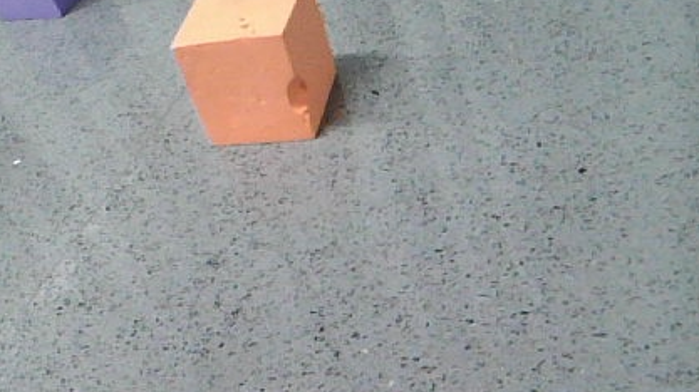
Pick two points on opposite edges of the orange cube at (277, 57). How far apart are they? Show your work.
Physical size ≈ 8.1 cm
Opposite edges: (184, 73), (331, 49)
Size in pixels = √((331 − 184)² + (73 − 49)²) = 149 px
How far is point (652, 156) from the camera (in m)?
0.353
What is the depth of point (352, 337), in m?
0.328
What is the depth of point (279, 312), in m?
0.347
